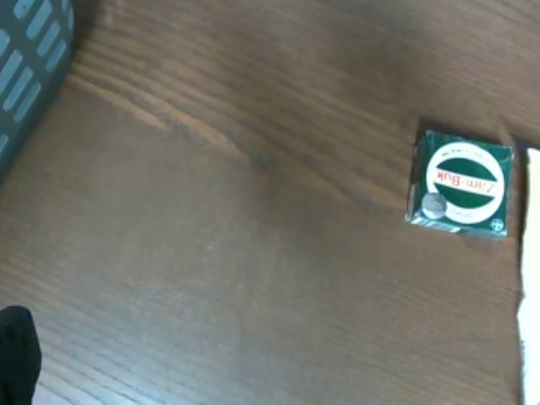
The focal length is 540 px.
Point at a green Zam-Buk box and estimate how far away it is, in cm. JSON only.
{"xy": [461, 167], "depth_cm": 36.6}
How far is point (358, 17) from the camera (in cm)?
42.2
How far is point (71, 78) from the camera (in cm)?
38.2
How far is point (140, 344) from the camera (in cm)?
33.8
